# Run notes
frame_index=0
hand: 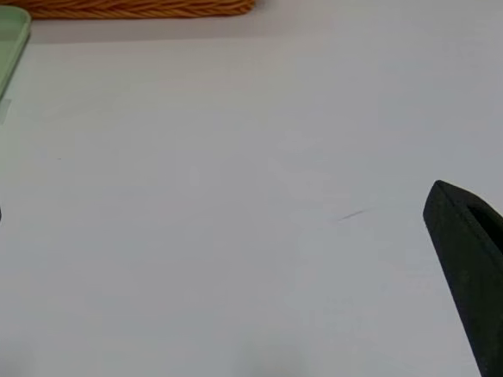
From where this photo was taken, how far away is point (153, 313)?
Approximately 22.6 centimetres.
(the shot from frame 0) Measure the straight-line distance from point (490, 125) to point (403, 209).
10.4 centimetres or so.
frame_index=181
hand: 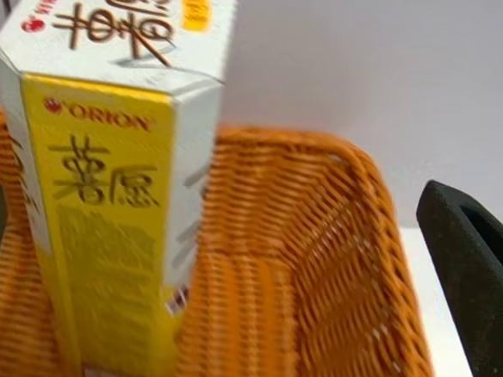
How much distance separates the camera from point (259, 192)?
That's 35.6 centimetres.
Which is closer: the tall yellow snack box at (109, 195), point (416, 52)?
The closer one is the tall yellow snack box at (109, 195).
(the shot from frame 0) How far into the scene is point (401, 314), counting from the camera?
Its depth is about 23.7 centimetres.
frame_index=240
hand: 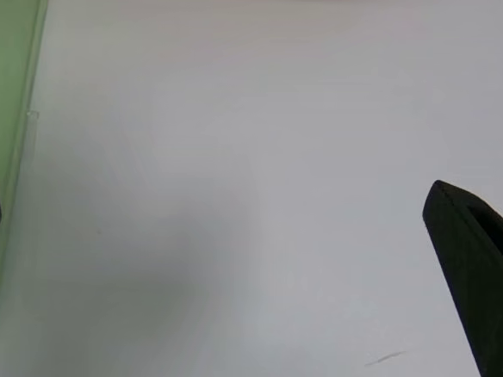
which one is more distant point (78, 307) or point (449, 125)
Point (449, 125) is further.
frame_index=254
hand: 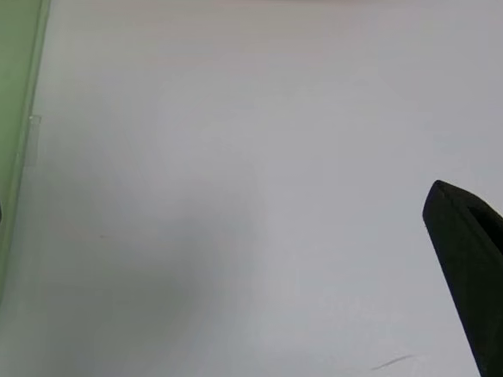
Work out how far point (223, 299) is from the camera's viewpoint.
Looks like 28.4 centimetres.
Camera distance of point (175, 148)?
It's 30.9 centimetres away.
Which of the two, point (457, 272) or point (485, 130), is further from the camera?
I'd go with point (485, 130).
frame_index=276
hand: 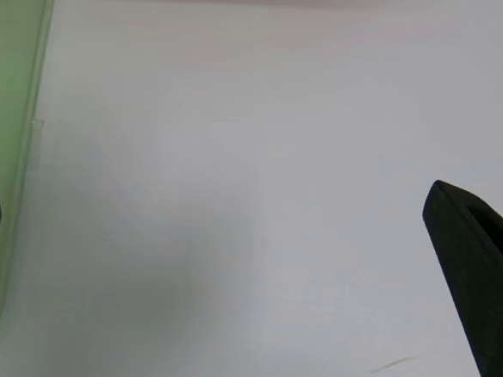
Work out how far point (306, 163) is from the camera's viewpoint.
Its depth is about 31.9 centimetres.
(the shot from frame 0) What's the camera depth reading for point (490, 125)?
Looks like 35.7 centimetres.
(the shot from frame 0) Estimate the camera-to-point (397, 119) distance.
Maybe 35.7 centimetres.
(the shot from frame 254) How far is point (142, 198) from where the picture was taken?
It's roughly 29.7 centimetres from the lens.
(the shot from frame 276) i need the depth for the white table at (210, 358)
Roughly 27.5 centimetres.
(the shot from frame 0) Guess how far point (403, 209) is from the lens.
The depth is 29.0 centimetres.
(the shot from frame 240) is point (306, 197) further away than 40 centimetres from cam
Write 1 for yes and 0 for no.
0
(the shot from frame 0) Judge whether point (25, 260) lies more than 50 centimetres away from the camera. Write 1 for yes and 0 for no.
0
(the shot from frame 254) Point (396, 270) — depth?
I'd say 30.1 centimetres.
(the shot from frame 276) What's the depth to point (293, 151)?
It's 32.0 centimetres away.
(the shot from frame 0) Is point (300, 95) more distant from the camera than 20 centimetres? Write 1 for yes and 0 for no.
1
